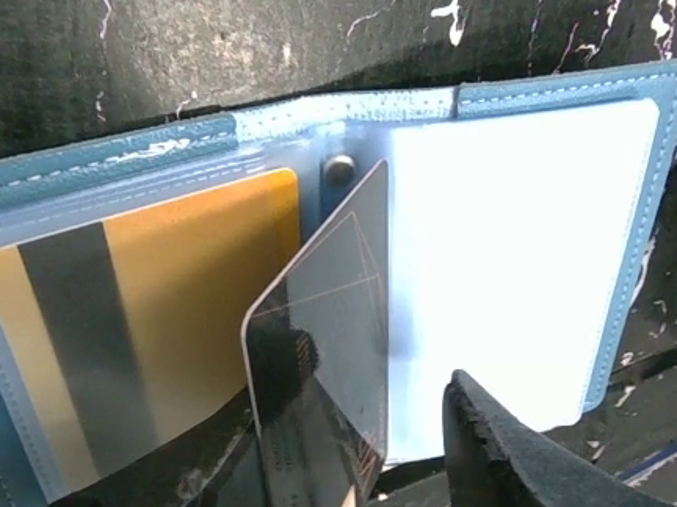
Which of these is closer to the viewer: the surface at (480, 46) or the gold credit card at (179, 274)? Comparing the surface at (480, 46) and the gold credit card at (179, 274), the smaller distance from the camera belongs to the gold credit card at (179, 274).
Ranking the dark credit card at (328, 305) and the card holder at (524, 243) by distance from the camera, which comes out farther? Of the dark credit card at (328, 305) and the card holder at (524, 243), the camera is farther from the card holder.
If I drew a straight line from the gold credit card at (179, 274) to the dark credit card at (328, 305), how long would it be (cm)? The gold credit card at (179, 274) and the dark credit card at (328, 305) sit about 2.7 centimeters from each other.
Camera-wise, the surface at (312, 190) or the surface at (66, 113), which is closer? For the surface at (312, 190) versus the surface at (66, 113), closer to the camera is the surface at (66, 113).
